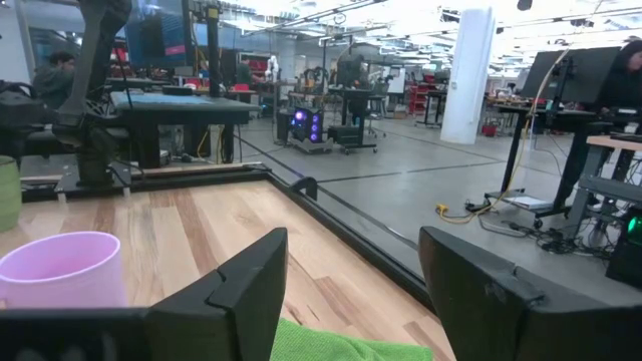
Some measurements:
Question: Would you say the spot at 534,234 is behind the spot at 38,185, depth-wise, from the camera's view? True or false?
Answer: True.

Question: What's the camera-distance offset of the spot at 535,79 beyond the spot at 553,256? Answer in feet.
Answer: 1.7

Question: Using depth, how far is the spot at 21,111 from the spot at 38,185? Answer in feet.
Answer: 0.8

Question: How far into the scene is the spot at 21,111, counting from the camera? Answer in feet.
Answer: 1.6

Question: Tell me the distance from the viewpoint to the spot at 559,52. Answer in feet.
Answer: 8.8

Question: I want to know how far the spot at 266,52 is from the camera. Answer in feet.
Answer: 18.1

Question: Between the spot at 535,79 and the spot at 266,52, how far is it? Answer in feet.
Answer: 13.5

